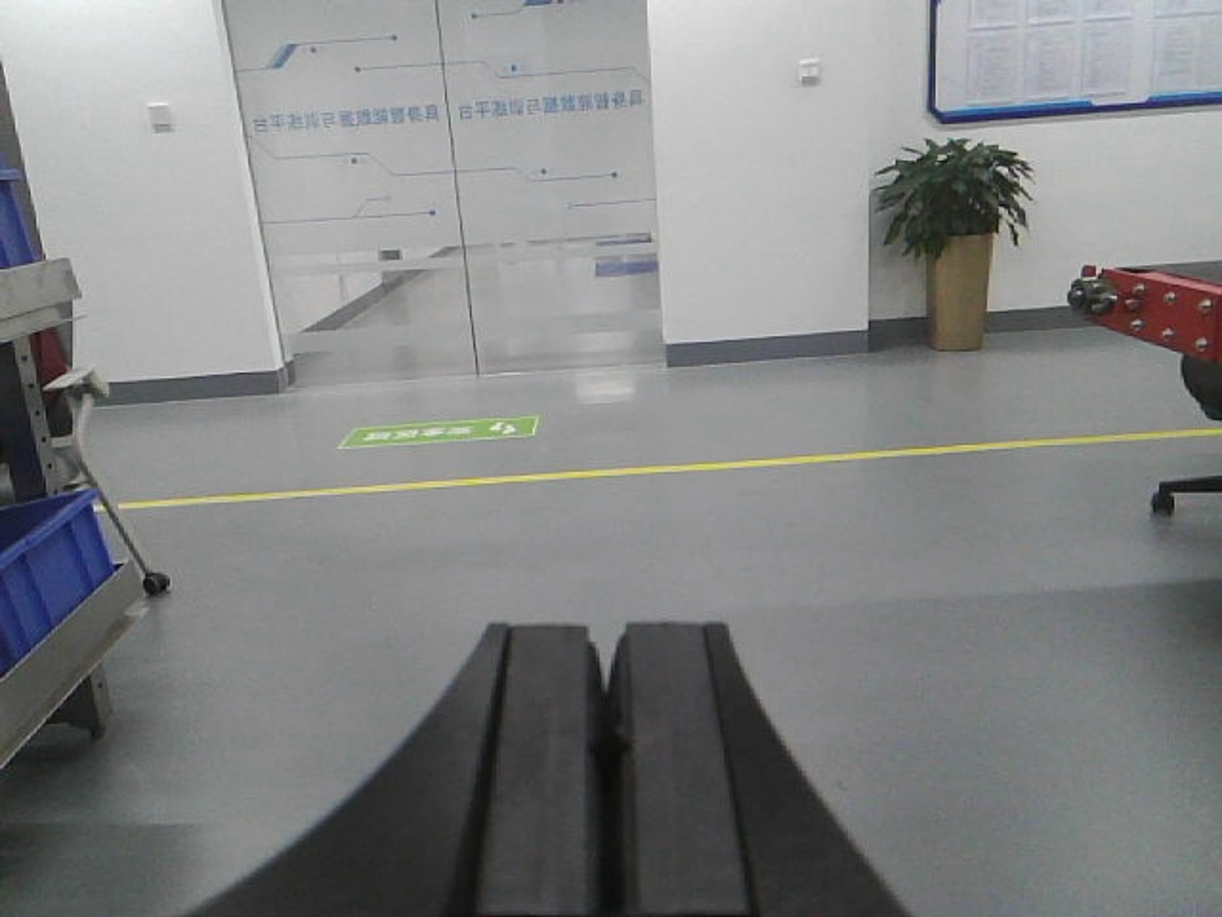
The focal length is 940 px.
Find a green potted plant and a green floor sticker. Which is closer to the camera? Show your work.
Green potted plant: pixel (955, 237), depth ≈ 417.3 cm
Green floor sticker: pixel (438, 434), depth ≈ 351.3 cm
Comparison: 351.3 < 417.3
Closer: green floor sticker
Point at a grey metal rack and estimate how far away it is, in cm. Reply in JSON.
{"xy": [58, 658], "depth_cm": 143.9}
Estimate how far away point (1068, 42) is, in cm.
424.4
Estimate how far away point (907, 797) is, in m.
1.44
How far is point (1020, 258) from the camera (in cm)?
440.5
